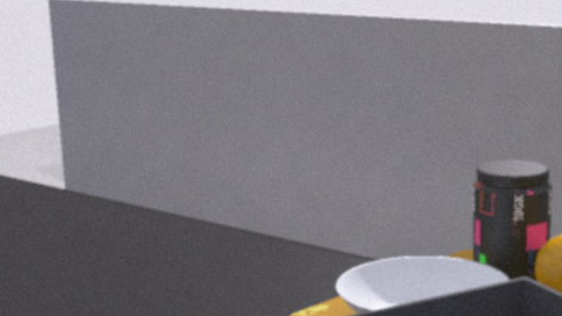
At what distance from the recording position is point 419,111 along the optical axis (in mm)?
1564

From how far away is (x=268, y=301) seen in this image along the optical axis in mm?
1119

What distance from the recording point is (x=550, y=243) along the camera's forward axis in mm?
1055

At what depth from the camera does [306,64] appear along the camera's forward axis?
5.582ft

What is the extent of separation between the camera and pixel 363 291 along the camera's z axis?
1.079 m
